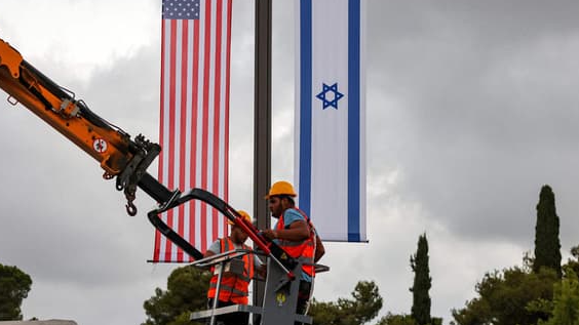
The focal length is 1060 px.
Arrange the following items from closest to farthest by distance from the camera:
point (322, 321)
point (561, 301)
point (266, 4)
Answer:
1. point (266, 4)
2. point (561, 301)
3. point (322, 321)

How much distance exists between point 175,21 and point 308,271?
229 inches

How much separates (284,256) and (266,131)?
164 inches

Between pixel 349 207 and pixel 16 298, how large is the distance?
55.7 meters

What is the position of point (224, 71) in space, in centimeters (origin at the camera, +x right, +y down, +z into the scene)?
(-87, -123, 1413)

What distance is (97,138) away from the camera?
12.0 meters

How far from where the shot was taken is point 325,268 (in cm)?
968

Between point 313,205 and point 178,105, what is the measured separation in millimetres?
2233

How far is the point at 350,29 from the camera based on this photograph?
1422cm

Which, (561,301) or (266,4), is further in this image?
(561,301)

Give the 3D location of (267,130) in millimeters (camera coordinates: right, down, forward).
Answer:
(-276, -398, 13181)

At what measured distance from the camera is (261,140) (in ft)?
43.1

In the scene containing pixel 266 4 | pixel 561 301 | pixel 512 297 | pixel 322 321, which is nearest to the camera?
pixel 266 4

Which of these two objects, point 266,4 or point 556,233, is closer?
point 266,4

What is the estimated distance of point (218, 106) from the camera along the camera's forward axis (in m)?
14.0

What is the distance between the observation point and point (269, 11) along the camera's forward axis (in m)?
13.6

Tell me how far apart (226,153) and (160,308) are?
49809mm

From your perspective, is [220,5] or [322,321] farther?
[322,321]

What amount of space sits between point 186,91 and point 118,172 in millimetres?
2328

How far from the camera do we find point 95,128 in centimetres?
1210

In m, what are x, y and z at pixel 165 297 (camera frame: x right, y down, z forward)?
(-7.28, 7.97, 62.02)

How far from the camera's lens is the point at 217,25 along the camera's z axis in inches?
559

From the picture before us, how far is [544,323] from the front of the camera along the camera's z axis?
3719cm
